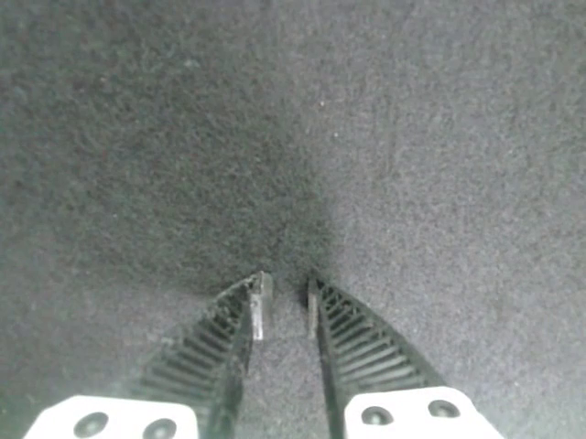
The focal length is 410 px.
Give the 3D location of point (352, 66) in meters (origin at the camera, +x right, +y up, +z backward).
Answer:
(0.020, 0.045, -0.129)

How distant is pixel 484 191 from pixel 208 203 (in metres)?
0.09

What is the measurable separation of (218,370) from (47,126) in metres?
0.09

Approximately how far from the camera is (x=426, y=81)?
13.1 cm

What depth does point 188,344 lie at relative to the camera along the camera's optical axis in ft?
0.32

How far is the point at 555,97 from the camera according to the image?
13.3cm

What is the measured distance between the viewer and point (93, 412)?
75 millimetres

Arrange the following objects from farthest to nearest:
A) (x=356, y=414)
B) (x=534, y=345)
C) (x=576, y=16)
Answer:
(x=534, y=345), (x=576, y=16), (x=356, y=414)

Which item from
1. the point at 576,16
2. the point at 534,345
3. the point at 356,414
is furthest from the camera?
the point at 534,345

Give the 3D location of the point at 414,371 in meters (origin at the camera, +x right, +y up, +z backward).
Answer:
(0.027, -0.034, -0.088)

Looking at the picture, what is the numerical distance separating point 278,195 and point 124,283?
56 mm

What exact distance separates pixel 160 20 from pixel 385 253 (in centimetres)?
9.9

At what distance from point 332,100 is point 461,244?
0.219 ft

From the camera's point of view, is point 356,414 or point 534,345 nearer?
point 356,414

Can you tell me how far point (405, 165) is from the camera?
137mm

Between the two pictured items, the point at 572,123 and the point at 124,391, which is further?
the point at 572,123

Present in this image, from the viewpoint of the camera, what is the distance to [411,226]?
0.14m

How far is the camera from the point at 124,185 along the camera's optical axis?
0.13 metres

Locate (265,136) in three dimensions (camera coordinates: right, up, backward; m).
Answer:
(-0.007, 0.024, -0.130)

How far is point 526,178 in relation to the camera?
140 millimetres

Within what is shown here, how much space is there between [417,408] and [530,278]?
0.318ft

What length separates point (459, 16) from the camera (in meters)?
0.12

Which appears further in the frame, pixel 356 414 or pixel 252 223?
pixel 252 223
